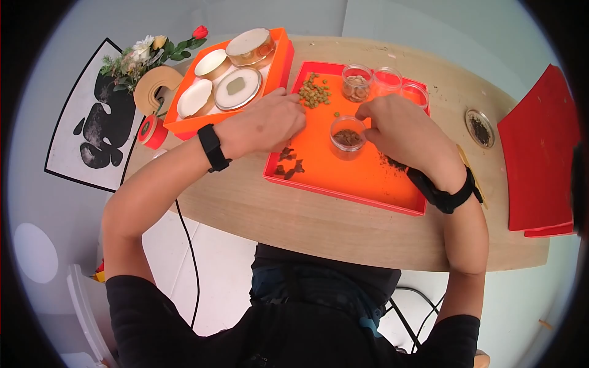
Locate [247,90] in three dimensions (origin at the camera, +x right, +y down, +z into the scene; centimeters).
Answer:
(-10.0, -19.7, 32.9)

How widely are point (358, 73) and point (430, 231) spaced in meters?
0.369

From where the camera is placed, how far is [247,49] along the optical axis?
1.048 feet

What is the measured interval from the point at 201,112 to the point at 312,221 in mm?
342

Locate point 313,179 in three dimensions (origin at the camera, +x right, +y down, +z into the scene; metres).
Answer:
(0.029, -0.019, 0.351)

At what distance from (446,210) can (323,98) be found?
31.9cm

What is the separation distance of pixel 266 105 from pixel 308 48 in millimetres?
334

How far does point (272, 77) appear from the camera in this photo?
0.328 meters

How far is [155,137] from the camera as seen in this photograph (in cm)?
46.3

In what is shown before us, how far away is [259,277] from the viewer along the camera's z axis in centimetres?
52.1

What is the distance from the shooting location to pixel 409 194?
0.311 m

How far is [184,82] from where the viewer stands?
39.0cm

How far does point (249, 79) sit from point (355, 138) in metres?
0.246

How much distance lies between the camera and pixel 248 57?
338 millimetres

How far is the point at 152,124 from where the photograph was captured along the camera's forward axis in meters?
0.417

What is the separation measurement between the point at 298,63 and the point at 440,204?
46.5 centimetres

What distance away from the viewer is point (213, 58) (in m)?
0.386

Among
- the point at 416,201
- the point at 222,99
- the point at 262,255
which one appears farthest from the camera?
the point at 262,255

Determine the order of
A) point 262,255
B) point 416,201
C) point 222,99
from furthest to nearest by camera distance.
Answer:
point 262,255 → point 222,99 → point 416,201

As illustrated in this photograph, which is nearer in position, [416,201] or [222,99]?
[416,201]

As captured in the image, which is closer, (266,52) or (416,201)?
(416,201)

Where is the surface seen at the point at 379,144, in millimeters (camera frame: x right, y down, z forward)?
(102, -57, 216)
